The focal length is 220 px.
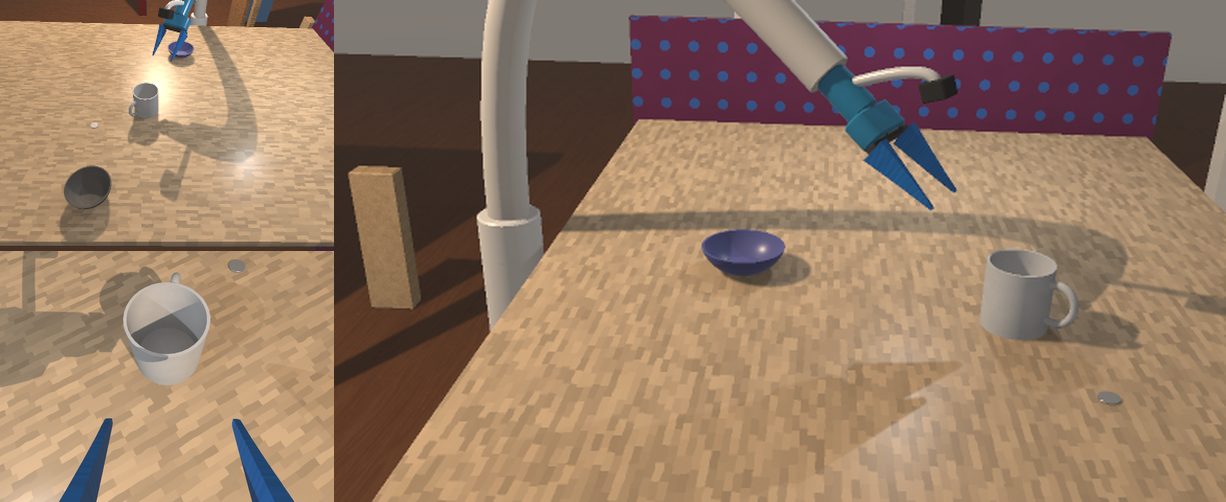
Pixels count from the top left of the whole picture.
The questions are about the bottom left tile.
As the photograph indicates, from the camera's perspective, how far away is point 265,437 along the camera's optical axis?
0.248m

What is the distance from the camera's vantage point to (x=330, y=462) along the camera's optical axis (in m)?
0.238

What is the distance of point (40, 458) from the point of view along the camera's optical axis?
0.244 metres

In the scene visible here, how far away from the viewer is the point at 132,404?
0.262 metres

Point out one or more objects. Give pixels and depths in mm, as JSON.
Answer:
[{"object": "mug", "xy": [167, 330], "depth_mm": 290}, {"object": "coin", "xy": [236, 265], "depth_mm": 326}]

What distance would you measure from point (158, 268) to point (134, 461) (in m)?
0.267

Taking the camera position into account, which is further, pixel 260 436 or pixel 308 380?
pixel 308 380

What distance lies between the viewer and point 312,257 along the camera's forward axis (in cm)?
33.2

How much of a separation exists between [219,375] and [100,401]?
145 millimetres

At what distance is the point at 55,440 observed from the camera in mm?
250

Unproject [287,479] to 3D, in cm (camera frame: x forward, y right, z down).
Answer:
(23.4, 12.7, 10.8)

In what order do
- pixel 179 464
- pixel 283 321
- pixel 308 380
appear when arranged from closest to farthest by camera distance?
pixel 179 464 → pixel 308 380 → pixel 283 321

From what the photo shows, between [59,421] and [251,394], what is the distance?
0.227 meters

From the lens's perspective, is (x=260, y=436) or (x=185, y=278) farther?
(x=185, y=278)

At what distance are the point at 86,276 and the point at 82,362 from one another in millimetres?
136

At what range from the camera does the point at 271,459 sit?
240mm

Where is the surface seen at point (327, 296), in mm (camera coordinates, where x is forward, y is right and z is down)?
(309, 222, -111)

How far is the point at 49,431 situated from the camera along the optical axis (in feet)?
0.830
